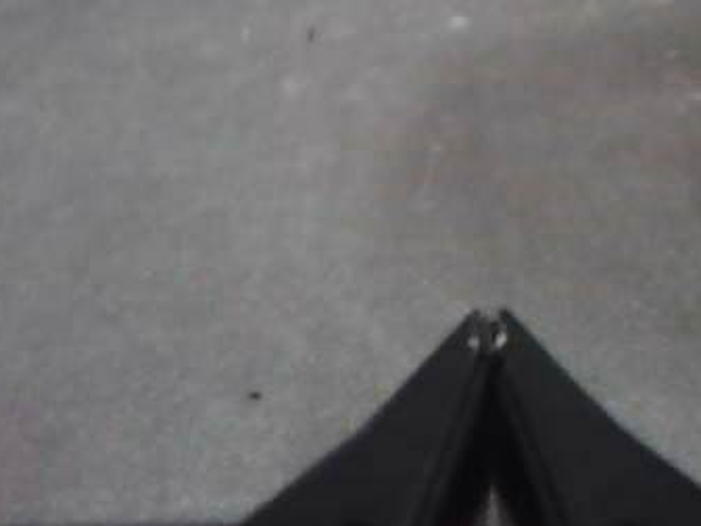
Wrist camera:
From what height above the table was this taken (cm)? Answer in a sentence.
The camera is at 20.9 cm.
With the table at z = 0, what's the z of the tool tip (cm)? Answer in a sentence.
The drop is 11.5 cm.
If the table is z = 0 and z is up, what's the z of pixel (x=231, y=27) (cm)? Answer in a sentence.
Its height is 0.0 cm.
